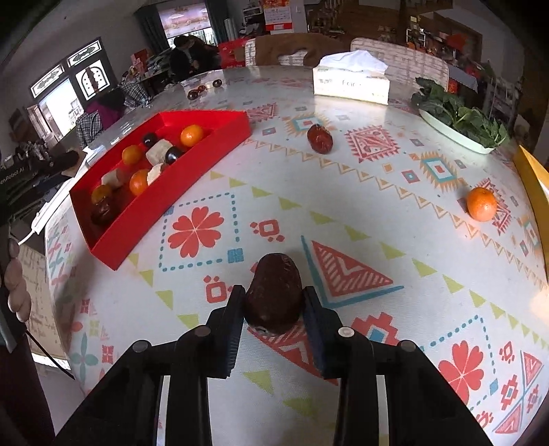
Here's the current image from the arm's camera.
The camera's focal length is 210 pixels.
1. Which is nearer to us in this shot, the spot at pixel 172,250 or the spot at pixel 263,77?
The spot at pixel 172,250.
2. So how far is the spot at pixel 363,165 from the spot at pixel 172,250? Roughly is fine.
20 centimeters.
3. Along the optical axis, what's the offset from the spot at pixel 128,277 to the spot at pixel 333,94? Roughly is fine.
15 centimeters.
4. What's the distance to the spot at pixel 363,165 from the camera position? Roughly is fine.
20 centimeters.
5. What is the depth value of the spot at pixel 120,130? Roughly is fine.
46 centimeters.
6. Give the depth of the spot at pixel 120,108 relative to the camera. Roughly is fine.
78 centimeters.
